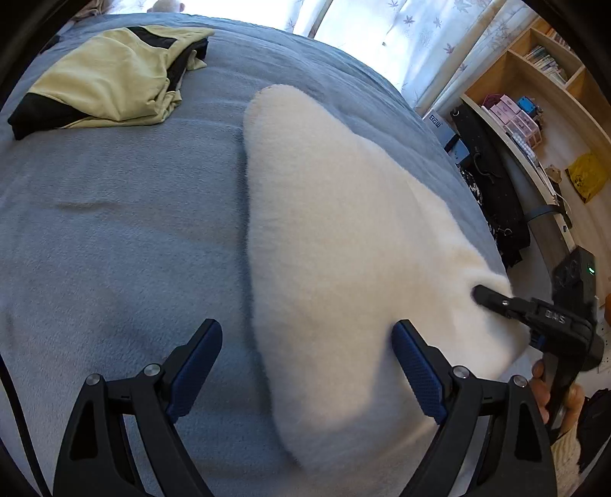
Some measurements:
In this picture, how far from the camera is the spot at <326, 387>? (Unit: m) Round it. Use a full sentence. The spot at <326, 387> lies at roughly 0.11 m from the camera.
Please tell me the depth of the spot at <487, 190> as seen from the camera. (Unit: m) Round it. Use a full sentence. The spot at <487, 190> sits 0.77 m from the camera.
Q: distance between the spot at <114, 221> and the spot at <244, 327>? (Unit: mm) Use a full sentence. The straight-line distance between the spot at <114, 221> and the spot at <244, 327> is 129 mm.
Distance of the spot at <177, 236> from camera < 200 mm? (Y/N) Y.
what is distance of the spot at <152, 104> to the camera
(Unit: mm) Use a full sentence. The spot at <152, 104> has a depth from the camera of 164 mm.
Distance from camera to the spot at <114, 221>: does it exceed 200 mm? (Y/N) N.
